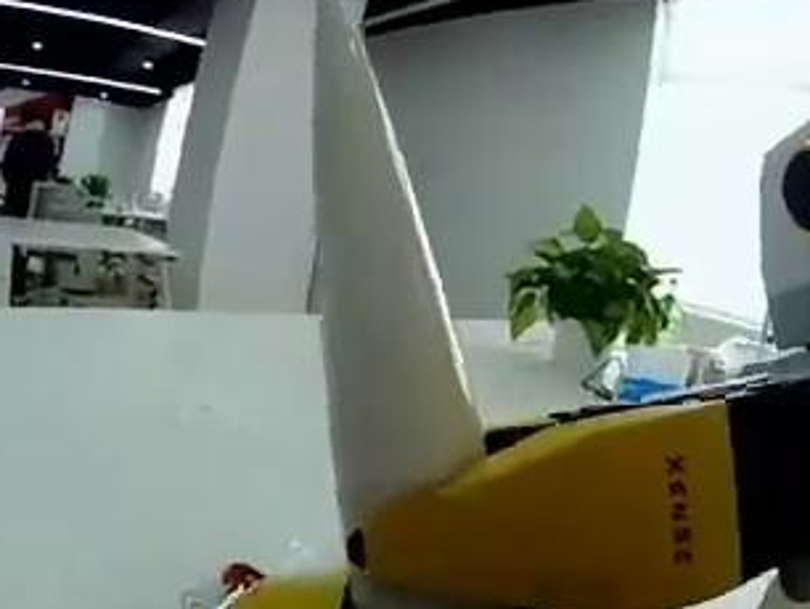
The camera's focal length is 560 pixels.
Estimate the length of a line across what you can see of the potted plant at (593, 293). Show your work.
Real size ≈ 28.5 cm
Opposite edges: (556, 342), (632, 244)
Apparent size = √((632 - 556)² + (342 - 244)²) = 124 px
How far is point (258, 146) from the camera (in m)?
2.728
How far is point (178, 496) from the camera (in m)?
0.437
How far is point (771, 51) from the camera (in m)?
2.171
